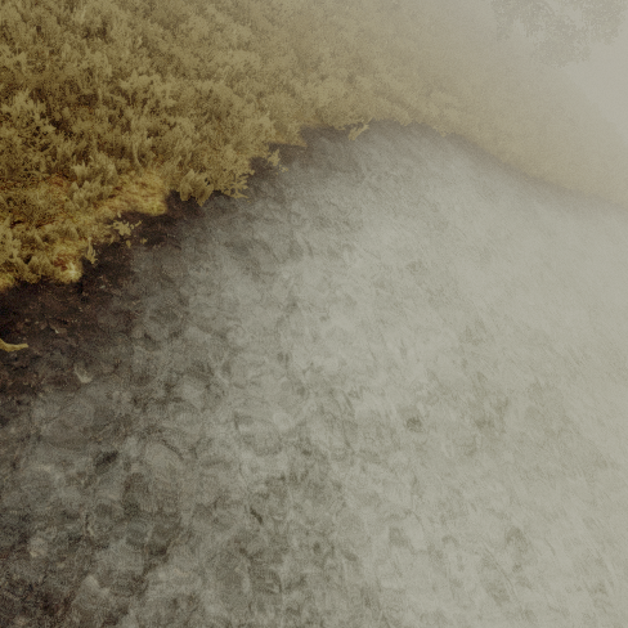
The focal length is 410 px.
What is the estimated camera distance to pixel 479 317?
7.63m

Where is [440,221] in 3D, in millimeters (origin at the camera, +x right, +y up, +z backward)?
(2784, 2045, -8808)

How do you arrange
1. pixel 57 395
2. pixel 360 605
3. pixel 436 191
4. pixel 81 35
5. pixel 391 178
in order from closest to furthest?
pixel 57 395, pixel 360 605, pixel 81 35, pixel 391 178, pixel 436 191

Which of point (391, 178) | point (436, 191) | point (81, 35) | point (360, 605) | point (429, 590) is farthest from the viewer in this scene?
point (436, 191)

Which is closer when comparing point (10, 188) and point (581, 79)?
point (10, 188)

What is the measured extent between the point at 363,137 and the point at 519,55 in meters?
21.6

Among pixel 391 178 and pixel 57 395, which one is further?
pixel 391 178

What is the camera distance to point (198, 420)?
417cm

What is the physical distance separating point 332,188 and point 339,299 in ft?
8.16

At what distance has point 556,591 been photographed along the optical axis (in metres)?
5.27

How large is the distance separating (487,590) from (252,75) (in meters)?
8.69

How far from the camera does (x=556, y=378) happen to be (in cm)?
779

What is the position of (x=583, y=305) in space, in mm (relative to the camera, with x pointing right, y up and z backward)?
(6719, 246, -10121)

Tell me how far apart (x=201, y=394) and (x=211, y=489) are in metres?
0.89

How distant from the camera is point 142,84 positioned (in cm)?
529

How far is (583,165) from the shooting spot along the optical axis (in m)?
16.0

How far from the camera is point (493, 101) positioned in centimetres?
1499

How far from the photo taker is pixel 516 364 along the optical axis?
7.41 meters

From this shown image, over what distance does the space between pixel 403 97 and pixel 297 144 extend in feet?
16.7

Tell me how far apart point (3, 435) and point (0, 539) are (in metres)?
0.72

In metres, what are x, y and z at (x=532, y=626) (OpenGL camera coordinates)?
(2.43, -3.44, -4.87)

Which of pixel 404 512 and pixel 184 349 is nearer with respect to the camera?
pixel 184 349

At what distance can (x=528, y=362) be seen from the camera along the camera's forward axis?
763 cm
